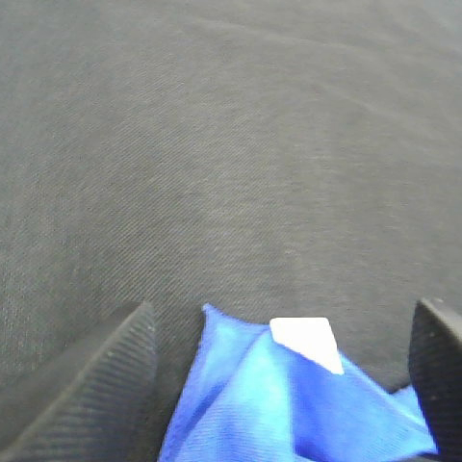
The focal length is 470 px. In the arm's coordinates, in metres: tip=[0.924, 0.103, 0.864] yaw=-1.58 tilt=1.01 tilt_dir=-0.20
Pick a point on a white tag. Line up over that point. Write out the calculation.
White tag: at (288, 334)
Spot straight below the gripper: (201, 429)
Offset right in the picture ≈ 0.041 m
Offset up in the picture ≈ 0.046 m
Picture right, in the arm's axes = (cos(yaw), sin(yaw)) = (cos(-1.58), sin(-1.58)) = (-0.009, -1.000)
Picture up, in the arm's axes = (-sin(yaw), cos(yaw)) = (1.000, -0.009)
Move = offset right × picture right + offset up × picture up = 0.041 × (-0.009, -1.000) + 0.046 × (1.000, -0.009) = (0.046, -0.041) m
Goal = tip + move = (0.924, 0.103) + (0.046, -0.041) = (0.970, 0.062) m
Length of the move = √(0.046² + (-0.041)²) = 0.062 m
Lined up already (within 0.02 m)? 0.062 ≥ 0.02, so no
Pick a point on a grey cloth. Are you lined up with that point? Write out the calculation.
Grey cloth: at (344, 161)
Spot straight below the gripper: (201, 429)
Offset right in the picture ≈ 0.089 m
Offset up in the picture ≈ 0.190 m
Picture right, in the arm's axes = (cos(yaw), sin(yaw)) = (cos(-1.58), sin(-1.58)) = (-0.009, -1.000)
Picture up, in the arm's axes = (-sin(yaw), cos(yaw)) = (1.000, -0.009)
Move = offset right × picture right + offset up × picture up = 0.089 × (-0.009, -1.000) + 0.190 × (1.000, -0.009) = (0.189, -0.091) m
Goal = tip + move = (0.924, 0.103) + (0.189, -0.091) = (1.113, 0.012) m
Length of the move = √(0.189² + (-0.091)²) = 0.210 m
Lined up (within 0.02 m)? 0.210 ≥ 0.02, so no
